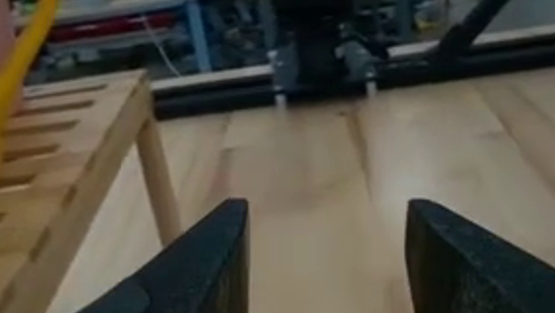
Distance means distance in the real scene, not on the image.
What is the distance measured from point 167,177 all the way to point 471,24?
1.659 feet

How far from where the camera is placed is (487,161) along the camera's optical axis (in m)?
0.543

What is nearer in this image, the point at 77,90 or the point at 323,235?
the point at 77,90

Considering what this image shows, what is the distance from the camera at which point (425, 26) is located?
3.664m

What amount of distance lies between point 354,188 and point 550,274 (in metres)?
0.459

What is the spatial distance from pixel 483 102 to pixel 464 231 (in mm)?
611

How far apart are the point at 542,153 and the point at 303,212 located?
0.694ft

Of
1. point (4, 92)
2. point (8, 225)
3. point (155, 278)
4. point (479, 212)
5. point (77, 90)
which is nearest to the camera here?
point (155, 278)

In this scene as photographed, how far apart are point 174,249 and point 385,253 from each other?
37.1cm

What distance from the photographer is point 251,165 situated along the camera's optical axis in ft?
2.003

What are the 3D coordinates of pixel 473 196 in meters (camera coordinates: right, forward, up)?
(0.152, 0.491, -0.031)

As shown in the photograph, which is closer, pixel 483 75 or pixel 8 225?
pixel 8 225

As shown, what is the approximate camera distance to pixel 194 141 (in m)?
0.696

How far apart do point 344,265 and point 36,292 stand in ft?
0.954

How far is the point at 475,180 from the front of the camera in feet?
1.683

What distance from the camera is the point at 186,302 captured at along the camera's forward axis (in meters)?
0.070

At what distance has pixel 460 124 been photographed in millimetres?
622

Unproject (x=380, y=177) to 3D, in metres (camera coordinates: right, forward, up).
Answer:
(0.088, 0.546, -0.017)

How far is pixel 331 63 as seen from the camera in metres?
0.752

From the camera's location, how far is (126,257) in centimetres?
49.1

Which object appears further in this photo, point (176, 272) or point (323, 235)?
point (323, 235)

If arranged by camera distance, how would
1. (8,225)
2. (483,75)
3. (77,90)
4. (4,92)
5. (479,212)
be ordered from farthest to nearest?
(483,75) → (479,212) → (77,90) → (4,92) → (8,225)

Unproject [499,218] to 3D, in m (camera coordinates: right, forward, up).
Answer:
(0.161, 0.459, -0.044)
